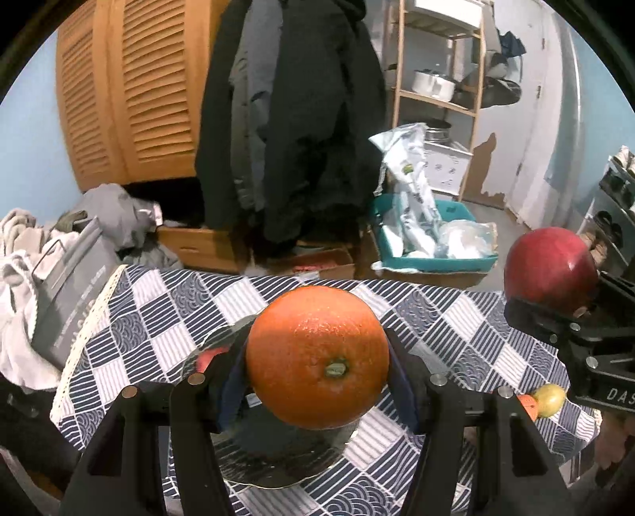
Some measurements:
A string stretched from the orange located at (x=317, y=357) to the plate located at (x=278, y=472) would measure 10.6in.
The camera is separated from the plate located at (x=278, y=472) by 8.7in.
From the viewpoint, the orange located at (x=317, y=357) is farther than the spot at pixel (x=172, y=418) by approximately 1.1in.
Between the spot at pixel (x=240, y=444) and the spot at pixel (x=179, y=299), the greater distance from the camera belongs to the spot at pixel (x=179, y=299).
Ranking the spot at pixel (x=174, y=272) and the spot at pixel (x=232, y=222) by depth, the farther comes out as the spot at pixel (x=232, y=222).
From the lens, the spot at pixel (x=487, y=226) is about 19.9in away.
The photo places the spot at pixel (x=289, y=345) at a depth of 3.2in.
